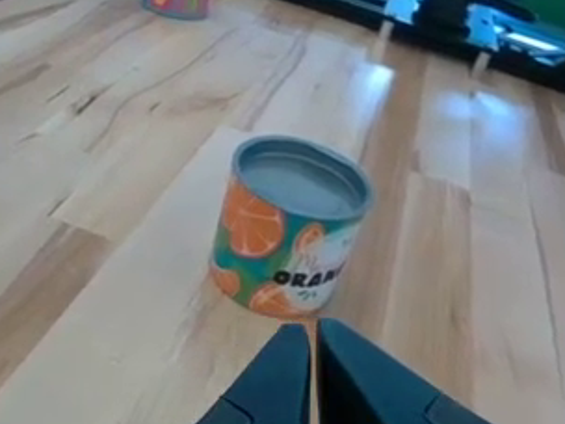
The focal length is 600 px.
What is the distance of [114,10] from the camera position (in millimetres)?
532

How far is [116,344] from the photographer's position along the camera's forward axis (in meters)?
0.24

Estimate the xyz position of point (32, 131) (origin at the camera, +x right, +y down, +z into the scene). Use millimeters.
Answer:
(-147, -47, 347)

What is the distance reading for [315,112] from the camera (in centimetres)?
46.6

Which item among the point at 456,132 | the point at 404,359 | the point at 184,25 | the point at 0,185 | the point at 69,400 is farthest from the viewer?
the point at 184,25

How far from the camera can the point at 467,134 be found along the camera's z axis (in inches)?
19.98

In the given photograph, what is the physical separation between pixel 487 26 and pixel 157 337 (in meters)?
0.59

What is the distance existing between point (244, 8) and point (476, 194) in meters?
0.33

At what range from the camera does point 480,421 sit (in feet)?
0.22

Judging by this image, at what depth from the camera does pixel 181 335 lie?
9.92 inches

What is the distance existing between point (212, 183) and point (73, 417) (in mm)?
174

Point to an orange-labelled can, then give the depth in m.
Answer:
(290,251), 0.253 m

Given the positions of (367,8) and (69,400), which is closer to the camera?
(69,400)

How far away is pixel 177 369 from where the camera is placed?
238 mm

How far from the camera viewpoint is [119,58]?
458 mm

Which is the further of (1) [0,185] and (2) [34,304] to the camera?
(1) [0,185]

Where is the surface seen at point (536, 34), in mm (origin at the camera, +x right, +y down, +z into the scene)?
(295, -206, 726)
